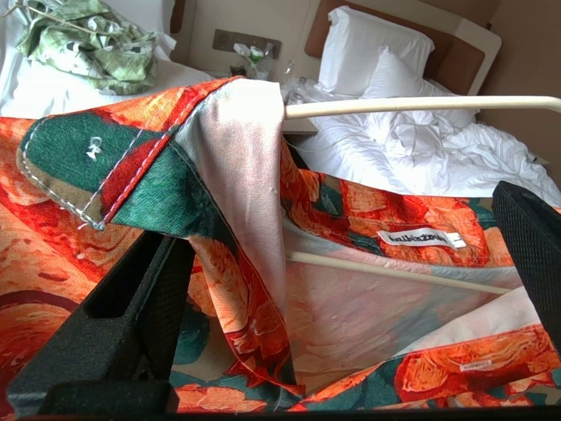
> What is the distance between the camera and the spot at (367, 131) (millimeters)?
1709 millimeters
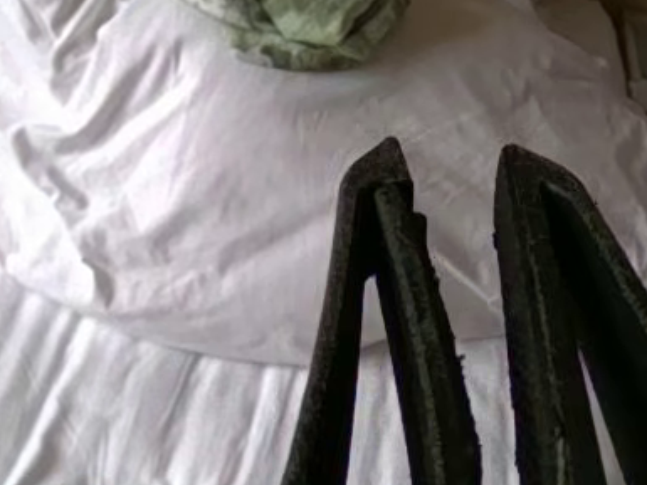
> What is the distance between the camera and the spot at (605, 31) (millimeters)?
1721 millimeters
